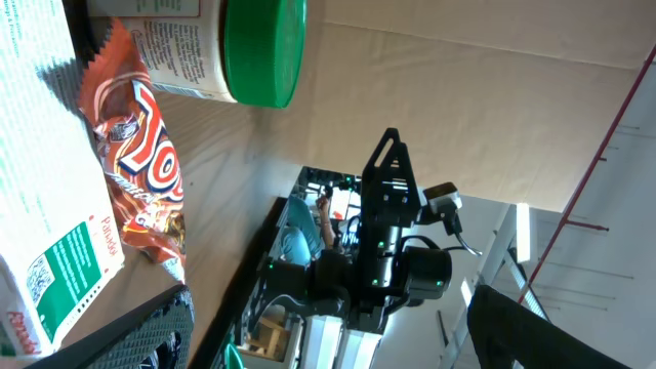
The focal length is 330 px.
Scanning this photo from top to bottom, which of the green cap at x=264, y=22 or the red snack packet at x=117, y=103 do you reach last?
The red snack packet

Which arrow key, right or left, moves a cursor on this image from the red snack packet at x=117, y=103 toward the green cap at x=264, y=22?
Right

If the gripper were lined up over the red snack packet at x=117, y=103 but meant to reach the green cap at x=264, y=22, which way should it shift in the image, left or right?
Right

